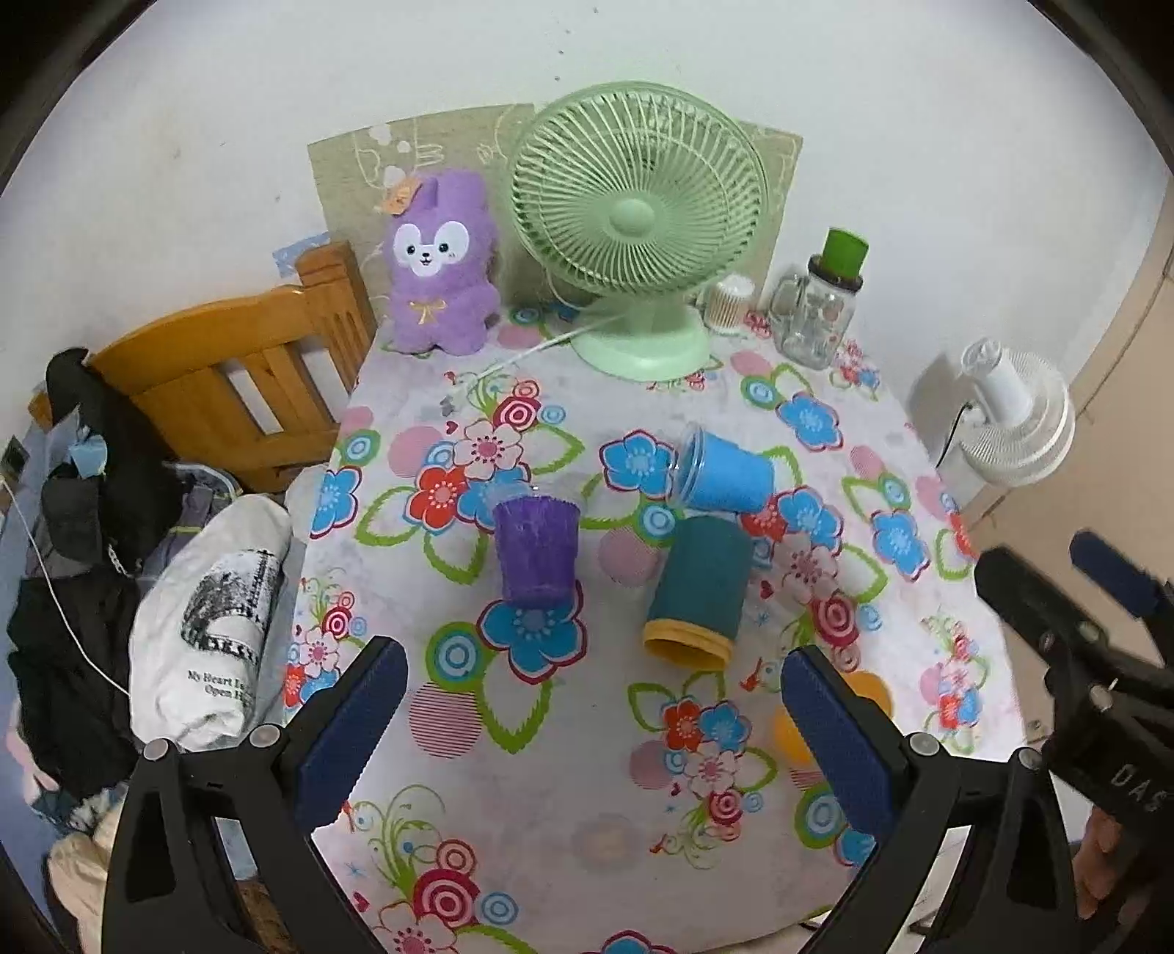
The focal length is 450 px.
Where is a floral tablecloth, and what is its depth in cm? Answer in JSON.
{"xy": [573, 771], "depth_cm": 28.5}
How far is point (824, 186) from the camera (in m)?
0.430
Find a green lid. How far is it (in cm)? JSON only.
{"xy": [844, 255], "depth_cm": 39.8}
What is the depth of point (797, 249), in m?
0.520
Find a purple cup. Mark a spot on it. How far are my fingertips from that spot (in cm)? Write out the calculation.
Where the fingertips would meet: pixel (590, 628), depth ≈ 13.1 cm
Purple cup: pixel (536, 547), depth ≈ 31.5 cm
Ahead = object depth - fingertip depth = 31.5 - 13.1 = 18.4 cm
Right of the fingertips ≈ -3.8 cm
Down from the fingertips ≈ -0.9 cm
Straight-line distance = sqrt(ahead^2 + right^2 + down^2) = sqrt(18.4^2 + (-3.8)^2 + (-0.9)^2) = 18.8 cm
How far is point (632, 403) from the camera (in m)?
0.477
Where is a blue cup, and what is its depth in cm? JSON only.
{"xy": [727, 474], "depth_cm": 35.8}
